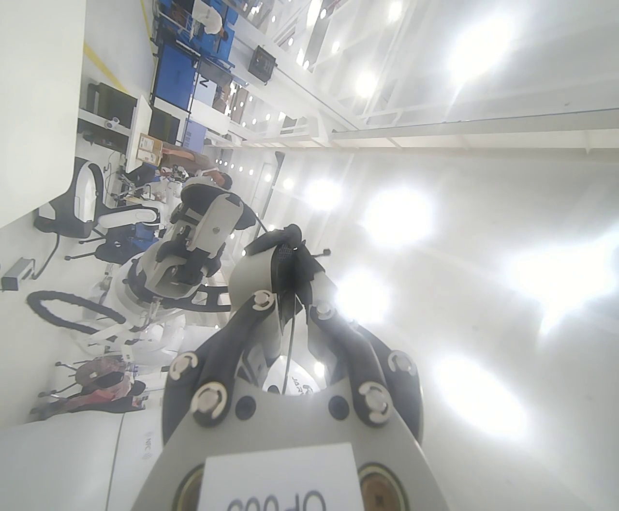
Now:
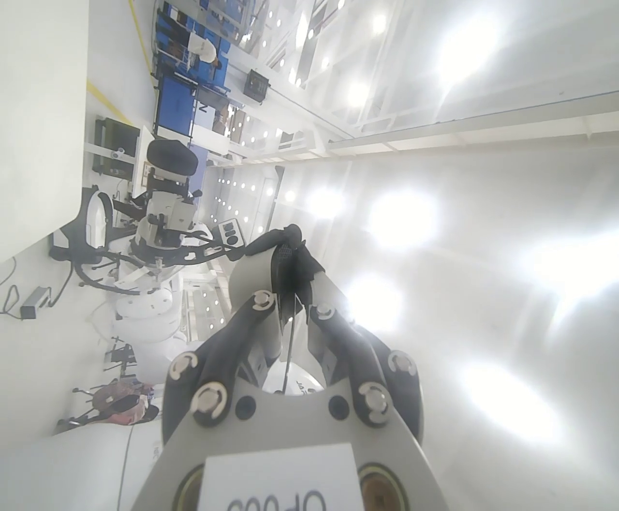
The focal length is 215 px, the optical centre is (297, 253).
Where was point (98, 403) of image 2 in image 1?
[81, 378]
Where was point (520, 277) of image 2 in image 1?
[506, 283]
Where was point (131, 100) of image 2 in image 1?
[127, 66]
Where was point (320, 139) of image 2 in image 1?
[323, 128]
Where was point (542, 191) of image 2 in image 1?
[537, 201]
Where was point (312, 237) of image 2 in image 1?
[307, 228]
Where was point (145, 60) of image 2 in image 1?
[145, 23]
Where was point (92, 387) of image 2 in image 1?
[75, 362]
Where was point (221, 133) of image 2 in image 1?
[221, 111]
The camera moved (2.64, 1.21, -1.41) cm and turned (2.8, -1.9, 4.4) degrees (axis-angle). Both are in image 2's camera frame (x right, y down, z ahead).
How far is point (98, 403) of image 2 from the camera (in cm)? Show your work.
In image 1: (81, 378)
Lens distortion: small
Without the rotation = (81, 378) rotated by (-2.8, 1.9, -4.4) degrees = (99, 404)
Disparity in x = 99 - 98 = 1 px, too small to triangulate
Depth by eye ~ 270.1 cm
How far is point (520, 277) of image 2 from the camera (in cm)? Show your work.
In image 1: (506, 283)
Lens distortion: small
Without the rotation = (506, 283) rotated by (-2.8, 1.9, -4.4) degrees = (524, 278)
Disparity in x = 524 - 520 = 4 px, too small to triangulate
Depth by eye ~ 252.3 cm
